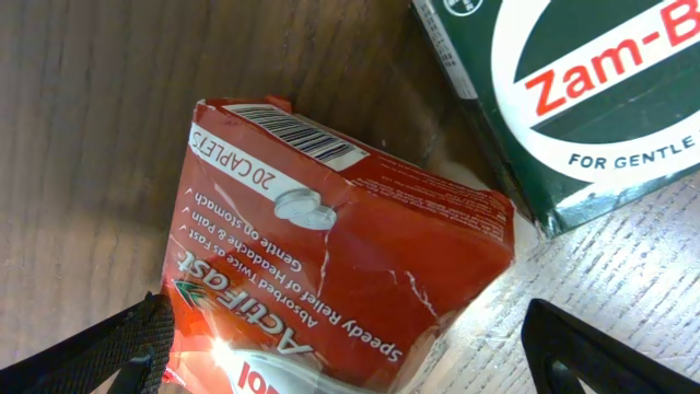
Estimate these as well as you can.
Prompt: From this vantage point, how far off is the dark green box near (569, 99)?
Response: 0.070 m

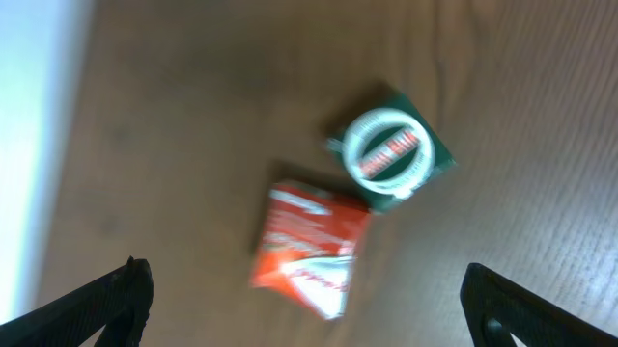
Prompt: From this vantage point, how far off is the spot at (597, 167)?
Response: 0.202 m

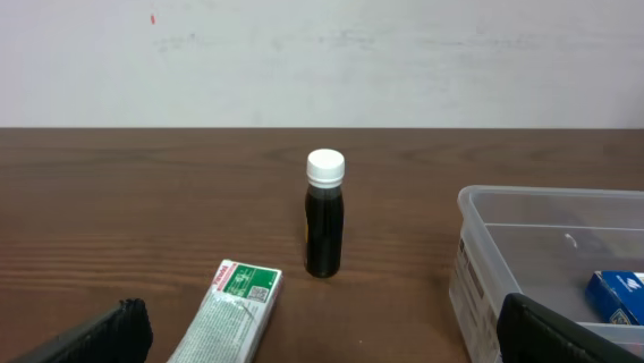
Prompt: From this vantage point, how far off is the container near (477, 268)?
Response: 0.241 m

